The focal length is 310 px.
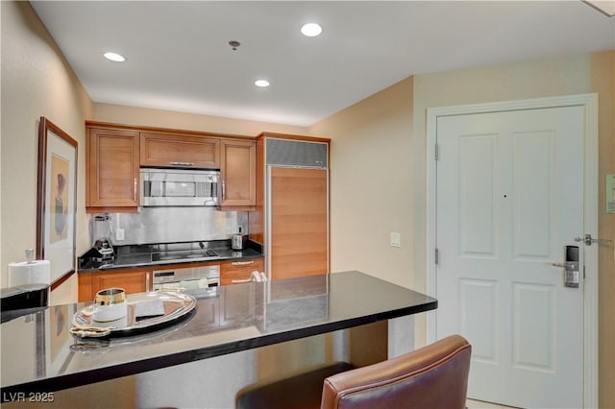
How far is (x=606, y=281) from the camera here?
204 cm

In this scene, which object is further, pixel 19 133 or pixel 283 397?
pixel 19 133

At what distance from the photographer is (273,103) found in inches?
129

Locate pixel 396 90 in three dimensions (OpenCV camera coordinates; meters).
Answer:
(0.77, -0.99, 2.73)

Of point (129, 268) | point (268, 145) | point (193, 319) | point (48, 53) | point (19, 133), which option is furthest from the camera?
point (268, 145)

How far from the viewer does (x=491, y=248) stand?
2328mm

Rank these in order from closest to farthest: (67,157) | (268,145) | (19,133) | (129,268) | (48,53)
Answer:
(19,133) < (48,53) < (67,157) < (129,268) < (268,145)

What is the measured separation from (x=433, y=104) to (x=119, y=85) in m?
2.68

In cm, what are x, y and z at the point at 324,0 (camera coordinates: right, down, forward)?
(9, -105, 161)

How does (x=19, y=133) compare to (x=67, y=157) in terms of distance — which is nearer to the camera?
(x=19, y=133)

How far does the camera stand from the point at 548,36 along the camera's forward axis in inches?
76.5

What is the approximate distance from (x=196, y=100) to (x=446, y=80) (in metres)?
2.33

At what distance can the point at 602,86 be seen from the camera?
81.5 inches

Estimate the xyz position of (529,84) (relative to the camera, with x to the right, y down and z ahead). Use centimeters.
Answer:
(159, -85, 223)

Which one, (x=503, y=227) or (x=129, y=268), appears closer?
(x=503, y=227)

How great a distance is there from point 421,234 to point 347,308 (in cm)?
158

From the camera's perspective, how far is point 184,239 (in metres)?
3.66

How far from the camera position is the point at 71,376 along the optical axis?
71 centimetres

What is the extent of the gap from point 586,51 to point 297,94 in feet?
7.12

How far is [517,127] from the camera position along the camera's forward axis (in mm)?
2248

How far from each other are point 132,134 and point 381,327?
304 cm

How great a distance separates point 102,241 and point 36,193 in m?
1.67

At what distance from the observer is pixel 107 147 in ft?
10.0
